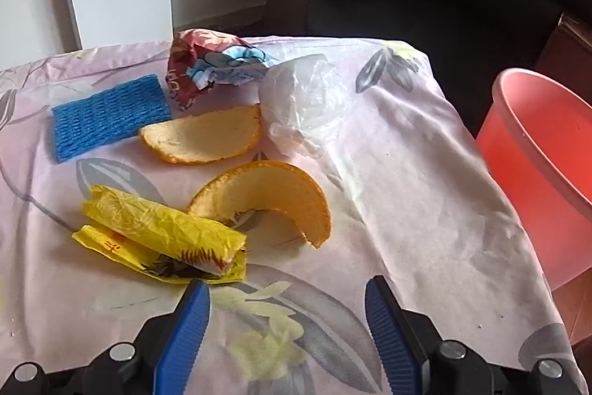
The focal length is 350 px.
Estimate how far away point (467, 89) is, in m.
0.63
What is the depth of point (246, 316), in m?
0.16
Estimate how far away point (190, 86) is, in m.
0.23
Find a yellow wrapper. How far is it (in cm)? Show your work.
Pixel: (206, 246)
Edge pixels: (153, 251), (170, 207)
Apparent size = sqrt((170 - 153)^2 + (251 - 207)^2) = 47 px
Actual size: about 2.3 cm
Depth = focal length * actual size / apparent size = 350 * 2.3 / 47 = 17.1 cm
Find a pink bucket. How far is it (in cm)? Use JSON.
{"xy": [563, 199], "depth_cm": 19.8}
